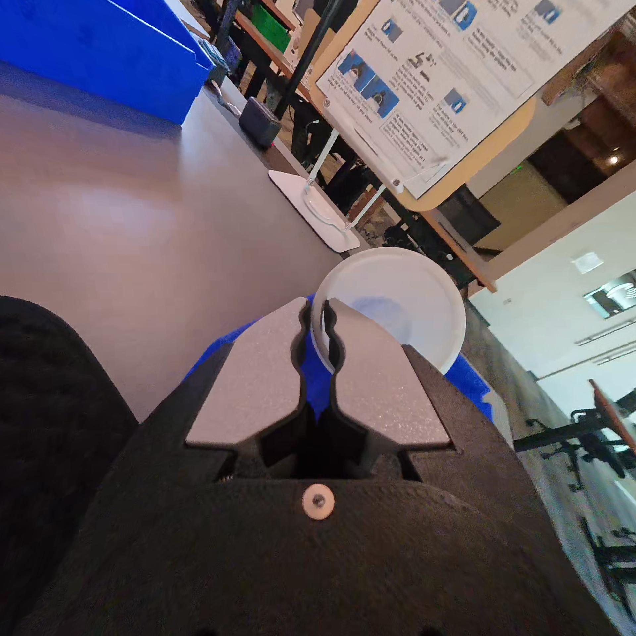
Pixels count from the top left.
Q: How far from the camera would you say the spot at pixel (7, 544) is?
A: 0.11 metres
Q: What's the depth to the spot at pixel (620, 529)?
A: 2.73 metres
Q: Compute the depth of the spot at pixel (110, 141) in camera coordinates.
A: 0.31 metres
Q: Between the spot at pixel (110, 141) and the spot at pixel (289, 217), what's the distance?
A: 0.26 metres
